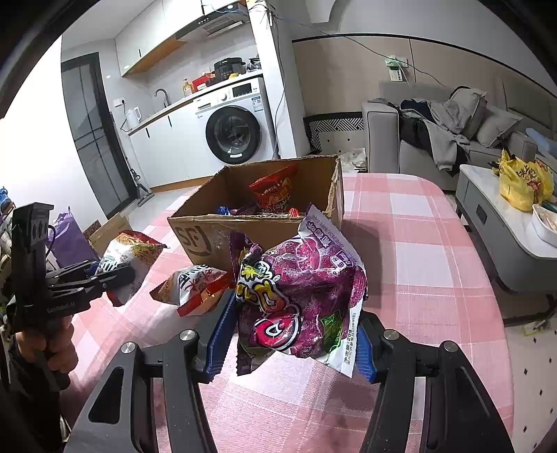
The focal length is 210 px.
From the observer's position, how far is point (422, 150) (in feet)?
3.610

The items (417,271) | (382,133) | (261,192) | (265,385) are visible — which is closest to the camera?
(265,385)

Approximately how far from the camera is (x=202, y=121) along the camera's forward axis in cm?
164.9

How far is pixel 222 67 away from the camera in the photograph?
154.8 cm

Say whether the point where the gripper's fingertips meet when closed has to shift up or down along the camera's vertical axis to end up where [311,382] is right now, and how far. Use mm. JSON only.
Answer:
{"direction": "down", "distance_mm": 103}

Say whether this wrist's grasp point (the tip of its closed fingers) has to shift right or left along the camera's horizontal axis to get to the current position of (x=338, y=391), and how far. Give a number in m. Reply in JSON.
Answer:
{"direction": "right", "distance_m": 0.046}

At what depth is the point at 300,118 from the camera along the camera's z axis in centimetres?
179.9

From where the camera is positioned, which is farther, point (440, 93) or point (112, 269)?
point (440, 93)

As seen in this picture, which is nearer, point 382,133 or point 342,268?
point 342,268

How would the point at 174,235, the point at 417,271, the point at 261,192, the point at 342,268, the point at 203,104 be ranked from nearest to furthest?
1. the point at 342,268
2. the point at 417,271
3. the point at 261,192
4. the point at 174,235
5. the point at 203,104

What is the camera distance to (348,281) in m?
0.102

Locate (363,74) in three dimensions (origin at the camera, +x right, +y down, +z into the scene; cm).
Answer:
(72.3, -161.8, 151.2)

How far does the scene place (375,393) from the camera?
0.153 m

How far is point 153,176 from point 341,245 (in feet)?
10.148

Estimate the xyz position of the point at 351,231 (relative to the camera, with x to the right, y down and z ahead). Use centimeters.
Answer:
(10.3, -1.6, 34.6)

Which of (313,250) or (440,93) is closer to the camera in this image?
(313,250)

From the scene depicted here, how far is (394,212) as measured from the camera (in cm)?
36.8

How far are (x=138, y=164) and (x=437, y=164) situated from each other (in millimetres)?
3360

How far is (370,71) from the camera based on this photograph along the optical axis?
146.3 centimetres

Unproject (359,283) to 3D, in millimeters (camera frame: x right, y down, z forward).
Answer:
(34, 21, 98)

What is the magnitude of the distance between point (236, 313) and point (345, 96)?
2287 millimetres

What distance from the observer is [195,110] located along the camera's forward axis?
1.590 metres

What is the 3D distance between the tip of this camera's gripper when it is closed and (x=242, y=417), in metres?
0.147

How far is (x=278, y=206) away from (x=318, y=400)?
10.72 inches

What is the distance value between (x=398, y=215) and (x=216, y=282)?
32.7 cm

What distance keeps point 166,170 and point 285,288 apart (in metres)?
2.830

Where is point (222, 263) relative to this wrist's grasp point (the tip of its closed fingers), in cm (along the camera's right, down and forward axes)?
(-9.1, -0.6, 15.2)
